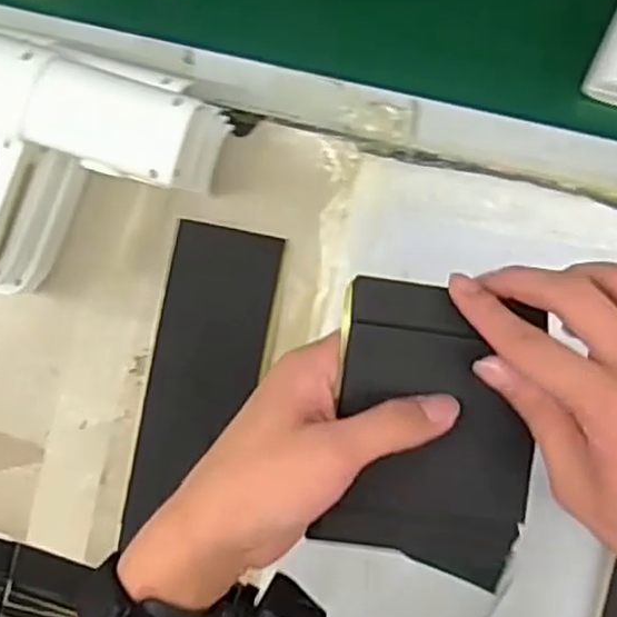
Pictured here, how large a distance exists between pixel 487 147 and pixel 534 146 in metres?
0.035

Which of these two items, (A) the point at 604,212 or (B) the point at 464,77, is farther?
(B) the point at 464,77

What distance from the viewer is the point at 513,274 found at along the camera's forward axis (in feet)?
1.106

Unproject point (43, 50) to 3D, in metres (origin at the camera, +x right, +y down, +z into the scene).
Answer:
(-0.170, -0.165, 0.468)

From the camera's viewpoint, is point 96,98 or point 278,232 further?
point 278,232

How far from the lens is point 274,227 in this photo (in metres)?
0.617

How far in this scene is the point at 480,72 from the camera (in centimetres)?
79.9

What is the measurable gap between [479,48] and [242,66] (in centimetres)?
29.7

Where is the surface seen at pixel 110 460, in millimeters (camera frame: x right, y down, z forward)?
(-171, 131, 645)

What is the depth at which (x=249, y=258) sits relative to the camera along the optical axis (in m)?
0.621

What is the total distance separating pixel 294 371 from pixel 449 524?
1.148 feet

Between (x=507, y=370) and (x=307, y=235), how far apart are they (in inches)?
12.43

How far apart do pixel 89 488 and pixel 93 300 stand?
0.163m

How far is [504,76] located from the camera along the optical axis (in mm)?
799

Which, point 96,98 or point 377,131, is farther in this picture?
point 377,131

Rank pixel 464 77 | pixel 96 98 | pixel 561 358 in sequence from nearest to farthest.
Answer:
1. pixel 561 358
2. pixel 96 98
3. pixel 464 77

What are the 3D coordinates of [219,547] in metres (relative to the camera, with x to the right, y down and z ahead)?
(-0.036, 0.095, 0.302)

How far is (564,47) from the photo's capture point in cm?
77.7

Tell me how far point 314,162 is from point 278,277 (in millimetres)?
97

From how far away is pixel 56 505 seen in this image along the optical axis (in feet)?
2.123

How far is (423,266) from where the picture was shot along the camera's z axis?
0.610 m

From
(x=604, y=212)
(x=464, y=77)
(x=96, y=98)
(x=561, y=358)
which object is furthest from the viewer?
(x=464, y=77)

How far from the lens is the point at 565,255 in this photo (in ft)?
1.920
